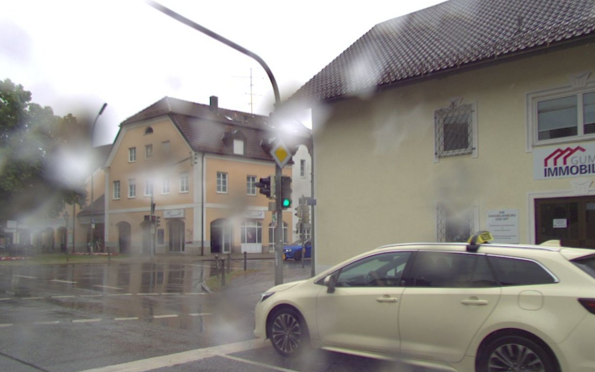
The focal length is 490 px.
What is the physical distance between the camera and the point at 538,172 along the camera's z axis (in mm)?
13292

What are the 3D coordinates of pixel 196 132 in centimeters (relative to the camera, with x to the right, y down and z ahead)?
(-831, -427, 4022)

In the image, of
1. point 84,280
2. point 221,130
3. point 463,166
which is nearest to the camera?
point 463,166

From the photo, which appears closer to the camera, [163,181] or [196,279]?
[196,279]

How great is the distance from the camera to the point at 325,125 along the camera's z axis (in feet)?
59.1

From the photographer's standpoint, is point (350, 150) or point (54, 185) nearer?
point (350, 150)

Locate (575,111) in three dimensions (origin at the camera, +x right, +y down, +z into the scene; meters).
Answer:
(7.08, -1.83, 13.01)

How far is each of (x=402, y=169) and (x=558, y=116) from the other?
14.8 feet

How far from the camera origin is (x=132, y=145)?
42956 millimetres

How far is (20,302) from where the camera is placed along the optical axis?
11.0 metres

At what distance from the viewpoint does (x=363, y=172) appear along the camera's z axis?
1678 centimetres

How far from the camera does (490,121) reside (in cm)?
1423

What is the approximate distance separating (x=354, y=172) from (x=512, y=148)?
201 inches

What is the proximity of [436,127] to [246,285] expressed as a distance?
7603 millimetres

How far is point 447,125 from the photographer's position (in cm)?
1560

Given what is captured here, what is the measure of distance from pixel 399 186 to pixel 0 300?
38.1 ft

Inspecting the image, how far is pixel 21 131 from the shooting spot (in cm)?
3767

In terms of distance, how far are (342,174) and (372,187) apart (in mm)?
1300

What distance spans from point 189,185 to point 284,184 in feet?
30.1

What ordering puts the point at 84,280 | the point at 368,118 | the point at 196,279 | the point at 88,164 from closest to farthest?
the point at 368,118 → the point at 196,279 → the point at 88,164 → the point at 84,280

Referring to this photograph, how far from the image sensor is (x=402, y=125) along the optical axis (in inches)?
630

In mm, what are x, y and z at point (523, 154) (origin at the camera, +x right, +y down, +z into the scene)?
(6090, -807, 13601)

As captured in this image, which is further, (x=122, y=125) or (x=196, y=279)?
(x=122, y=125)
